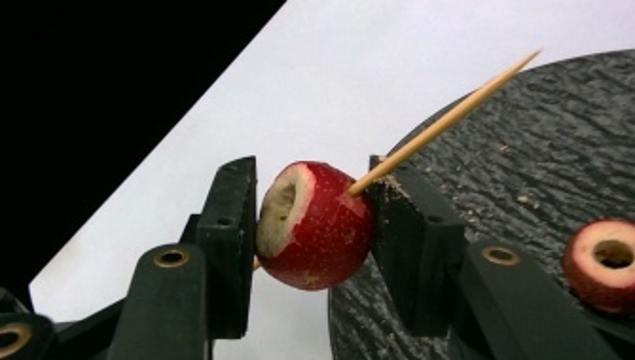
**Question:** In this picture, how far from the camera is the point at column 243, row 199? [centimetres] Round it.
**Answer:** 9 centimetres

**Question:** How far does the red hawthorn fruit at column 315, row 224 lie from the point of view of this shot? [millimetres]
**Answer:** 90 millimetres

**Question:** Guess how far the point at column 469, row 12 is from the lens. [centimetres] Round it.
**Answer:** 31 centimetres

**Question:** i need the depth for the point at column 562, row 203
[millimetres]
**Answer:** 181 millimetres

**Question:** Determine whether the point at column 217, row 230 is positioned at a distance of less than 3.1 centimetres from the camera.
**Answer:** no

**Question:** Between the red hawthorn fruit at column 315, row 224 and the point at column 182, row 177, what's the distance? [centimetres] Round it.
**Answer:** 33 centimetres

